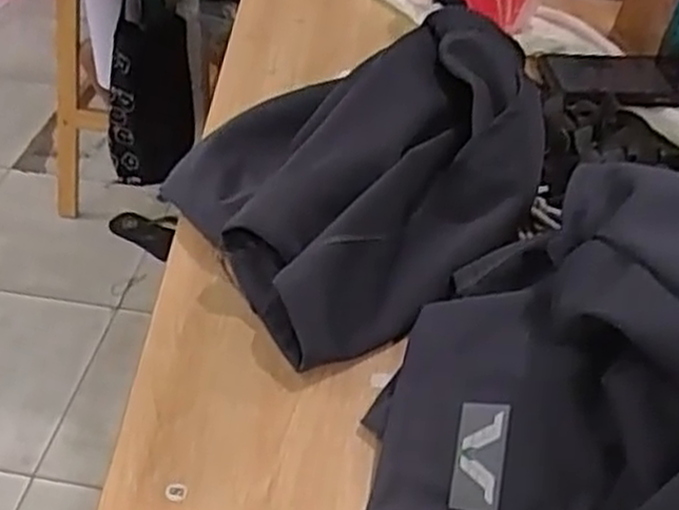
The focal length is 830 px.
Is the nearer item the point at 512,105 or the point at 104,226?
the point at 512,105

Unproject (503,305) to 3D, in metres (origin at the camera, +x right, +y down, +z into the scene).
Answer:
(0.093, 0.029, 0.476)

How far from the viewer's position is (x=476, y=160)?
0.59 metres

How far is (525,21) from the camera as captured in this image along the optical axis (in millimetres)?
900

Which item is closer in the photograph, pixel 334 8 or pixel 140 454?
pixel 140 454

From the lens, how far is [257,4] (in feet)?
3.67

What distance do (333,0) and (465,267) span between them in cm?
53.9

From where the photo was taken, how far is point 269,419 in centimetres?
47.7

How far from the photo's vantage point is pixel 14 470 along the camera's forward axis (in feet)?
4.28

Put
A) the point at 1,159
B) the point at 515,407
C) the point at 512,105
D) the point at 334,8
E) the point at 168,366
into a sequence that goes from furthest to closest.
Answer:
the point at 1,159
the point at 334,8
the point at 512,105
the point at 168,366
the point at 515,407

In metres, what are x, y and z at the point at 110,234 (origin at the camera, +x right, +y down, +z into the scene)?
(-0.497, -0.044, 1.794)

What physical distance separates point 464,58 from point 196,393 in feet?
1.11

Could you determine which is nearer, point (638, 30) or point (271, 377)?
point (271, 377)

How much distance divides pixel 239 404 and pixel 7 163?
1723 millimetres

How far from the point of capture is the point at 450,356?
1.551ft

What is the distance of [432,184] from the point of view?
1.993 feet

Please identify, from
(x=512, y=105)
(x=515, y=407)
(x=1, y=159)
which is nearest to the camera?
(x=515, y=407)

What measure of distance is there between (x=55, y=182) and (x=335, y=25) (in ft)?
3.64

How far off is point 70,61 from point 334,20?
863mm

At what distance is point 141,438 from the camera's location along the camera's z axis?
0.46 metres

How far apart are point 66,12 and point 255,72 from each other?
1.896 feet

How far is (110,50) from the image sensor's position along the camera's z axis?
1235 mm

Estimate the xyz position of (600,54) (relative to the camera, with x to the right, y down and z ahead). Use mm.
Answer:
(253, -194, 836)
